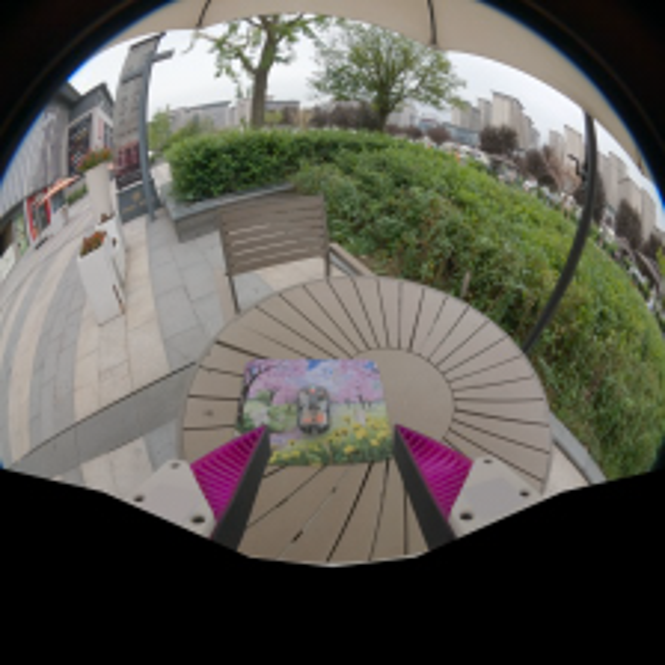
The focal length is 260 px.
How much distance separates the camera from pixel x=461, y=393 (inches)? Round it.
20 inches
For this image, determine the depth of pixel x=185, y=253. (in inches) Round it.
94 inches
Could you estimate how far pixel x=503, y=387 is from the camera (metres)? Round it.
0.51 metres
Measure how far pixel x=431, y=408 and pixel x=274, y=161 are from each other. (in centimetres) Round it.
363 centimetres
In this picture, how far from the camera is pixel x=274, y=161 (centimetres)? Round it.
294 centimetres
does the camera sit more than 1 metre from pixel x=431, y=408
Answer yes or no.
no
